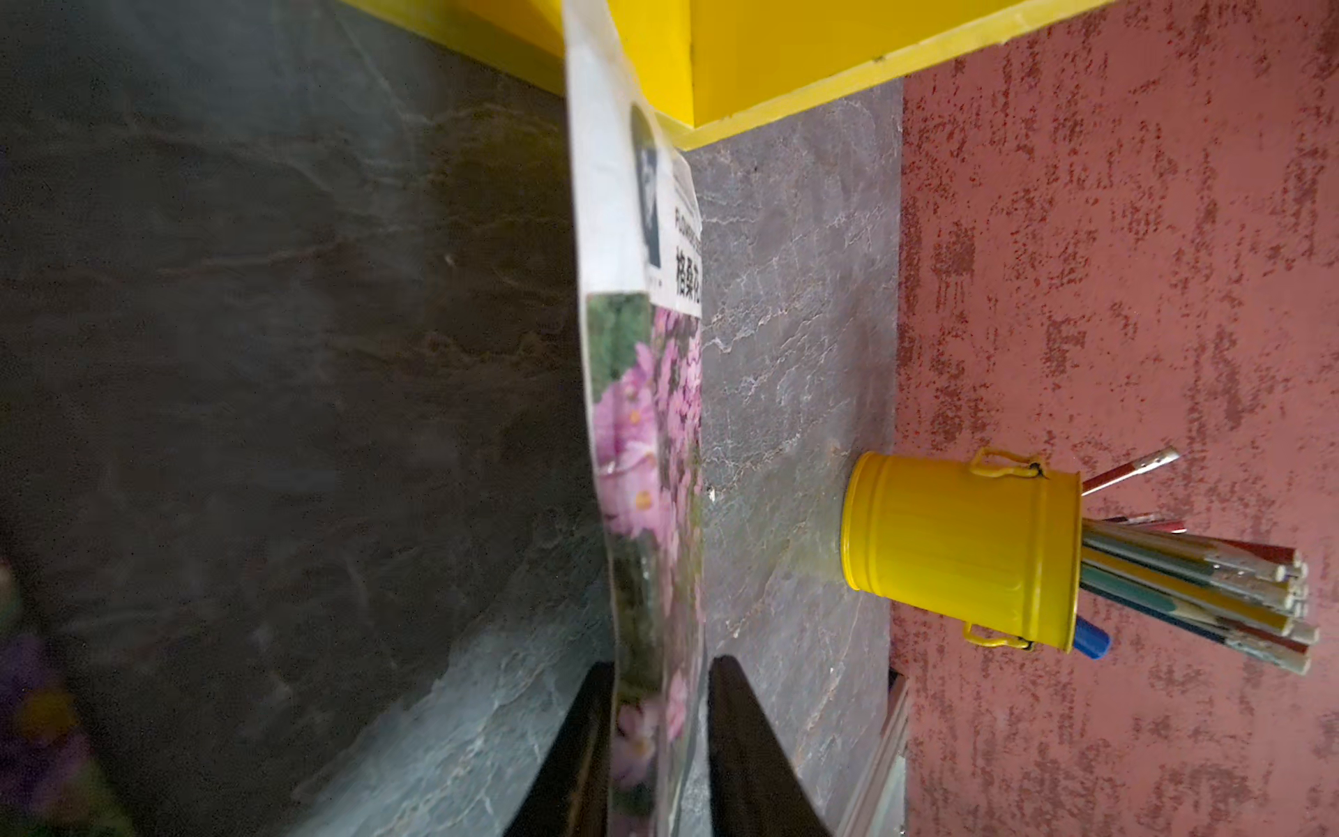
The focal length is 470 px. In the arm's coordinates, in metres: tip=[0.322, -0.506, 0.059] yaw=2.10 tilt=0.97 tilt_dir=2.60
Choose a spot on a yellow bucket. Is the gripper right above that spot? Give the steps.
Yellow bucket: pixel (959, 538)
Where the gripper would land: (540, 620)
Offset right in the picture ~ 0.232 m
Offset up in the picture ~ -0.026 m (as if seen from straight overhead; perspective puts the point's pixel above the landing spot)
Picture right, in the arm's axes = (cos(yaw), sin(yaw)) = (cos(2.10), sin(2.10)) = (-0.505, 0.863)
Picture up, in the arm's axes = (-sin(yaw), cos(yaw)) = (-0.863, -0.505)
Move = offset right * picture right + offset up * picture up = 0.232 * (-0.505, 0.863) + (-0.026) * (-0.863, -0.505) = (-0.095, 0.213) m
New position = tip + move = (0.322, -0.506) + (-0.095, 0.213) = (0.227, -0.293) m
Distance to move = sqrt((-0.095)**2 + 0.213**2) = 0.233 m
Lined up (within 0.02 m)? 0.233 >= 0.02, so no
